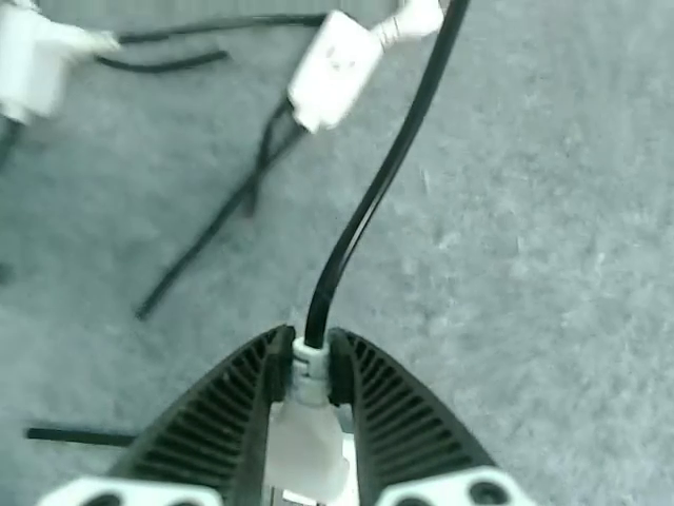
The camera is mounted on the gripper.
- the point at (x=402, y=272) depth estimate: 24.1 centimetres
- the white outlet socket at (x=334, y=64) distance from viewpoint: 23.8 centimetres
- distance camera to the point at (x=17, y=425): 24.7 centimetres
